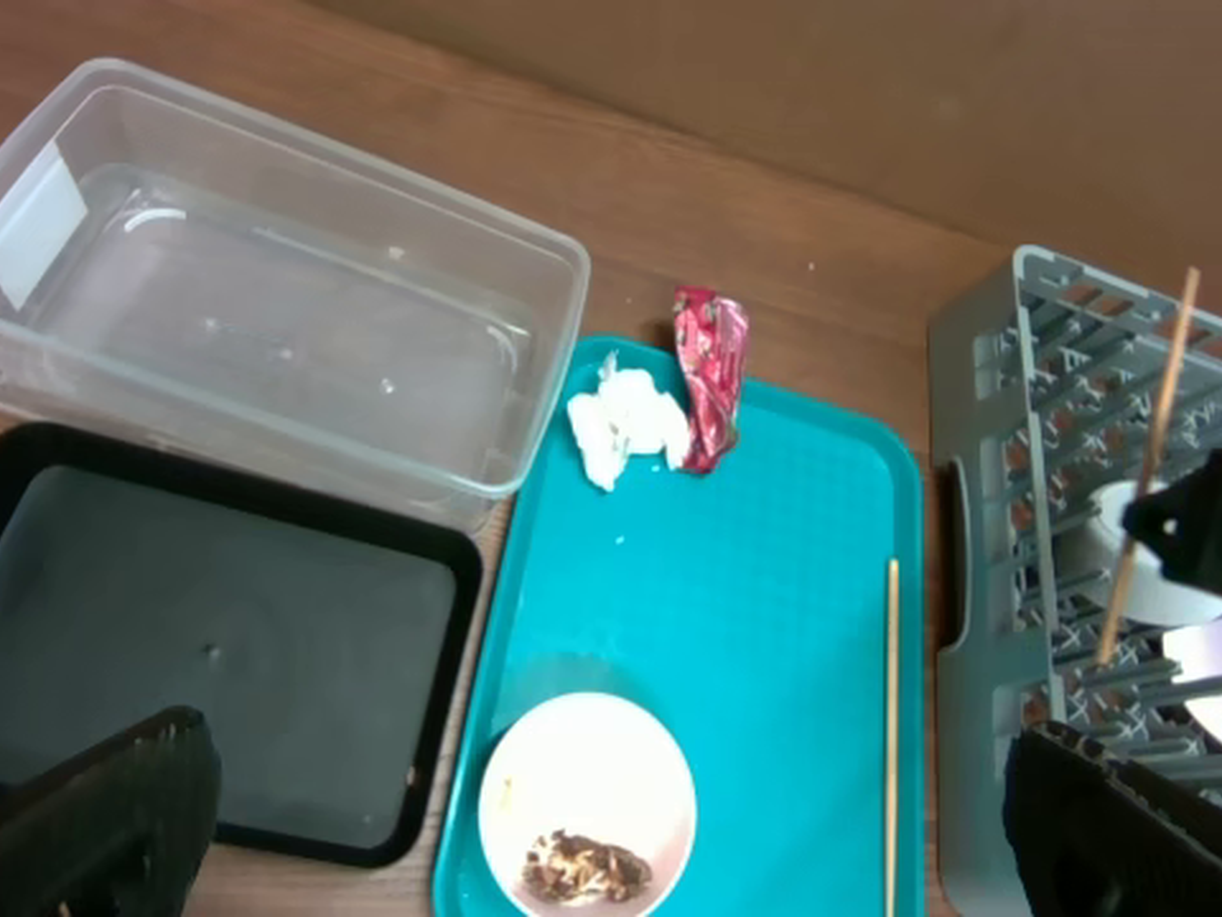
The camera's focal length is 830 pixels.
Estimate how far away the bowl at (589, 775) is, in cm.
46.7
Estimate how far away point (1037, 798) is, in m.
0.090
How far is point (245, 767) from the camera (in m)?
0.441
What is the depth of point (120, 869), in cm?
7.9
